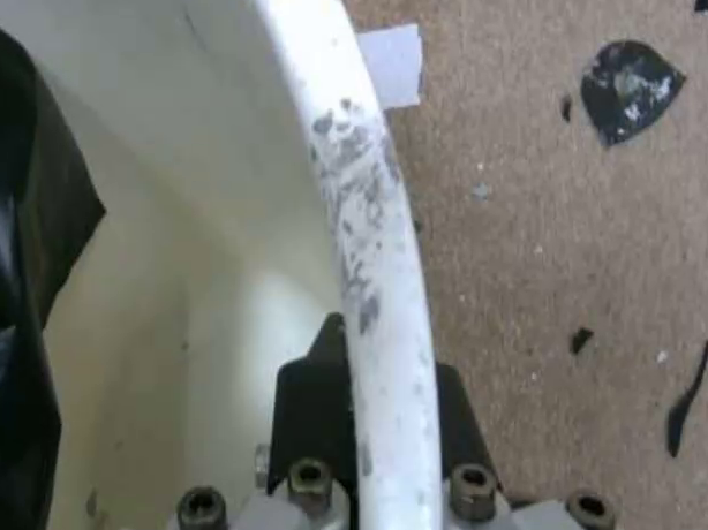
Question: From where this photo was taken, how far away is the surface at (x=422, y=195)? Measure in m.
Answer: 0.378 m.

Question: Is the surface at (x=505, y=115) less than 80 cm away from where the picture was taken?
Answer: Yep.

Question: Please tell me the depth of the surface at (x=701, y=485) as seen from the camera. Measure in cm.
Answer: 32.2 cm.

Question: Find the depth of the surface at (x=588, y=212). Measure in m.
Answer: 0.362 m.

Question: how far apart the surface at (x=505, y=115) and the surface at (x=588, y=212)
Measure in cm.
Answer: 7.1 cm.

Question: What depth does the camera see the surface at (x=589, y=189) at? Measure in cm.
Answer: 36.4 cm.

